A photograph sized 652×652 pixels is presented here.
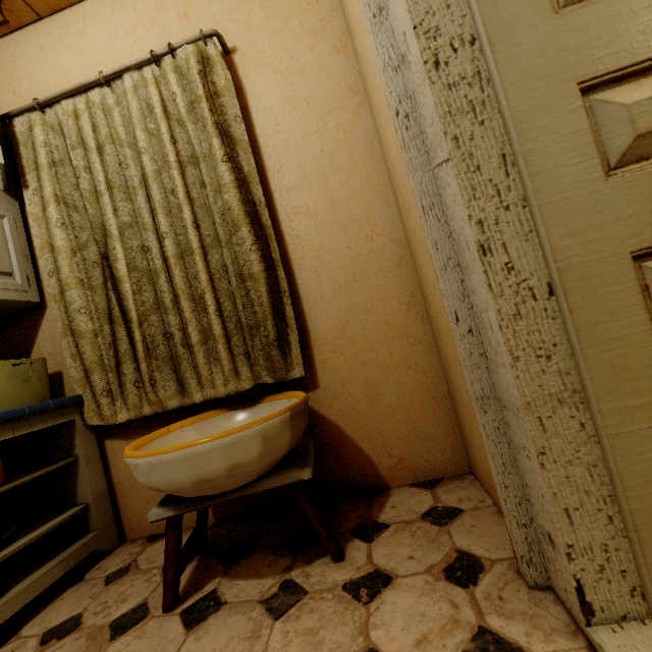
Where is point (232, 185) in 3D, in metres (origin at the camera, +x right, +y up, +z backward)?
(-0.43, 0.65, -1.52)

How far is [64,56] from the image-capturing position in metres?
1.83

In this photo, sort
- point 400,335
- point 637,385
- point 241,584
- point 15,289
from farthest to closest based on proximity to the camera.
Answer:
1. point 15,289
2. point 400,335
3. point 241,584
4. point 637,385

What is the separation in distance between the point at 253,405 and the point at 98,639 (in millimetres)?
926

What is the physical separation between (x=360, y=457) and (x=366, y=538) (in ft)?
1.27

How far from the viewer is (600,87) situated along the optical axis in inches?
26.9

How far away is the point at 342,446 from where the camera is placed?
159 centimetres

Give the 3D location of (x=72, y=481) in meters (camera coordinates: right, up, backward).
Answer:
(-1.26, -0.78, -1.63)

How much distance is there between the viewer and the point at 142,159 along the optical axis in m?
1.63

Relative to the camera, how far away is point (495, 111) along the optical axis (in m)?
0.72

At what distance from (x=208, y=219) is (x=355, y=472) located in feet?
4.71

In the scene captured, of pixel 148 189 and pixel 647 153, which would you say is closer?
pixel 647 153

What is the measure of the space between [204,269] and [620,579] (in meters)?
1.70

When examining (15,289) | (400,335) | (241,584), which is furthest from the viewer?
(15,289)

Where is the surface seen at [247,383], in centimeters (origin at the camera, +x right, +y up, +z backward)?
(-38, -28, -156)

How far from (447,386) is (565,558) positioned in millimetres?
860

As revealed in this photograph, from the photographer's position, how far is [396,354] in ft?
5.12

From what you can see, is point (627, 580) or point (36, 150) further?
point (36, 150)

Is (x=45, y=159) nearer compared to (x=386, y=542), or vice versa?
(x=386, y=542)

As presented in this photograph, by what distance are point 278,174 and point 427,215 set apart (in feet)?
3.38

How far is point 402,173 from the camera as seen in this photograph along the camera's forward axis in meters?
1.29

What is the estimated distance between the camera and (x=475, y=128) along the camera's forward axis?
2.39 feet

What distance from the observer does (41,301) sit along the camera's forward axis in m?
1.83
